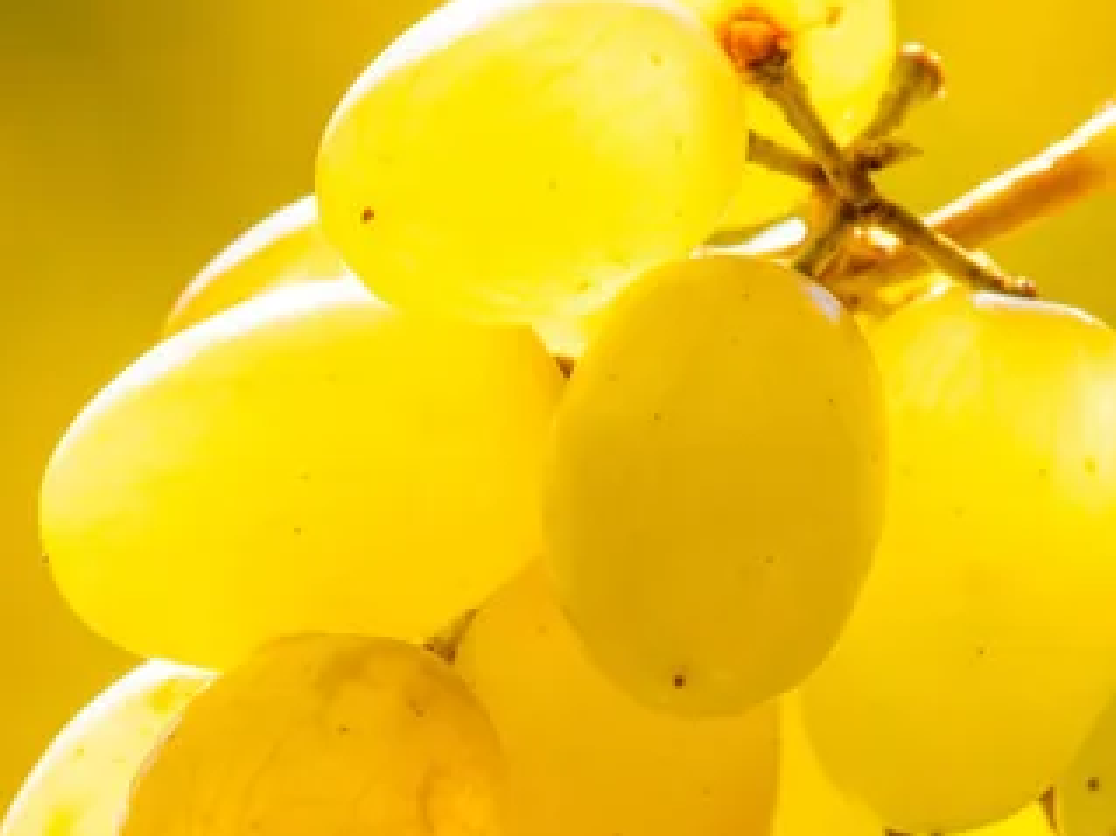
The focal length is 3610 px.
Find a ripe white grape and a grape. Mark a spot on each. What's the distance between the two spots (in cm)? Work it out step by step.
Ripe white grape: at (715, 484), depth ≈ 16.2 cm
Grape: at (302, 477), depth ≈ 17.7 cm
Difference across the image ≈ 1.9 cm
Depth difference = 17.7 − 16.2 = 1.5 cm
Straight-line distance = √(difference across the image² + depth difference²) = √(1.9² + 1.5²) = 2.4 cm
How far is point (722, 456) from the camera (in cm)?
16.2
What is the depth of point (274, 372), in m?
0.177
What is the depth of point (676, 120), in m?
0.170
